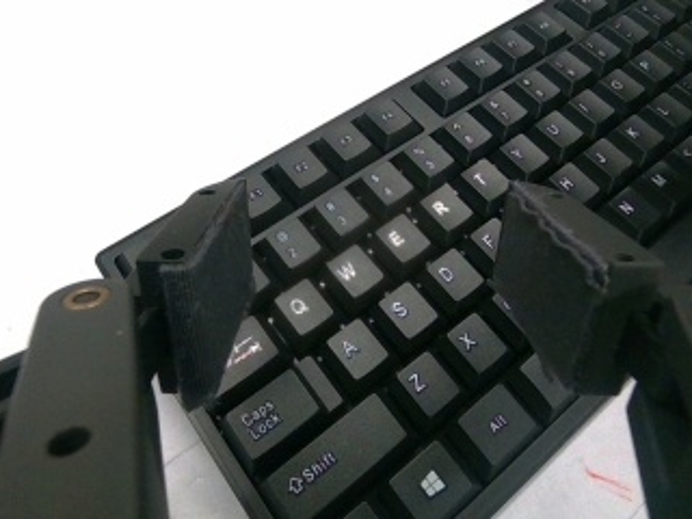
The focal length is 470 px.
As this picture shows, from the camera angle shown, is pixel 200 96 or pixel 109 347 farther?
pixel 200 96

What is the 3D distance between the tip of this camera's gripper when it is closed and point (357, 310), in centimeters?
3.7

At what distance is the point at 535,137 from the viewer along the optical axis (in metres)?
0.17

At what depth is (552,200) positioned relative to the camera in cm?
9.4

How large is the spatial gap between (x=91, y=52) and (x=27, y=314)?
123mm

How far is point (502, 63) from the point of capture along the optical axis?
0.618ft

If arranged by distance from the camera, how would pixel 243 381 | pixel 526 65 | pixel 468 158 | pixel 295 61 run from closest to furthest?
1. pixel 243 381
2. pixel 468 158
3. pixel 526 65
4. pixel 295 61

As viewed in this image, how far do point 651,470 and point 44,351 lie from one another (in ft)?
0.28

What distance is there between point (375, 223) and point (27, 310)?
11.8 centimetres

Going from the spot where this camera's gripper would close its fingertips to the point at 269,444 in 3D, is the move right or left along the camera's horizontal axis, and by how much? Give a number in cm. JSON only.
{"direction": "left", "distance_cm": 2.4}

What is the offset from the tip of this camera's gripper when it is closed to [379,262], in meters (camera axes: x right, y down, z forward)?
(0.006, 0.006, 0.040)

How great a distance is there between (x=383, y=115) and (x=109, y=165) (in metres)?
0.11

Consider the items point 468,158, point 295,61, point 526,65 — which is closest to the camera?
point 468,158

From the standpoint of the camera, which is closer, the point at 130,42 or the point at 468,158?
the point at 468,158

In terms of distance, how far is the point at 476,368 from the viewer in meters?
0.13

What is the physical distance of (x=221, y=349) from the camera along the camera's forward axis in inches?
3.58

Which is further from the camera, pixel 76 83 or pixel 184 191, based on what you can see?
pixel 76 83

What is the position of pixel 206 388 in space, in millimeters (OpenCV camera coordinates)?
(-25, 23, 84)

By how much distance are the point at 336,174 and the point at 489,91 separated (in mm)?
73

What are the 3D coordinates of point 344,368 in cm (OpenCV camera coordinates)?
(0.0, 3.0, 12.9)

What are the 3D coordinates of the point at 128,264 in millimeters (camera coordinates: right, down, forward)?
(-65, 2, 140)

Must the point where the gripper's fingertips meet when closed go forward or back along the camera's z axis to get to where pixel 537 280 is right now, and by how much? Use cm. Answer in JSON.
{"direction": "back", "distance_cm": 1.8}

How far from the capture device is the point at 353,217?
0.15m

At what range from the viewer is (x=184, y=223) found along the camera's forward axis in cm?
8.8

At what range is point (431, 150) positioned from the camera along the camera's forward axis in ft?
0.53

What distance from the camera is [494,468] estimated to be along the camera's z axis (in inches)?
4.75

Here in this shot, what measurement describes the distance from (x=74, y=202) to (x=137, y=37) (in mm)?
90
